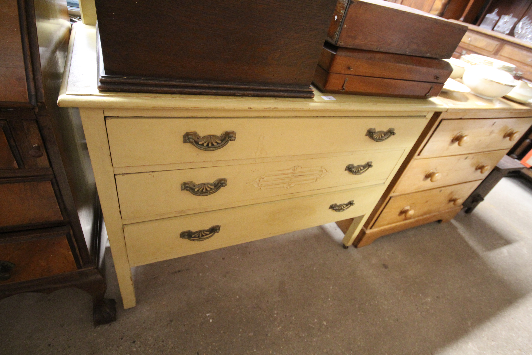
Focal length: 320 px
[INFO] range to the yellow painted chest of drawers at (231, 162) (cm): 95.9
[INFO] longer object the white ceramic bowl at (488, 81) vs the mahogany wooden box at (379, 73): mahogany wooden box
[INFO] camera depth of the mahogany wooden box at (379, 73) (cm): 101.8
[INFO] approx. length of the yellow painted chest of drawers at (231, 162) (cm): 98.4
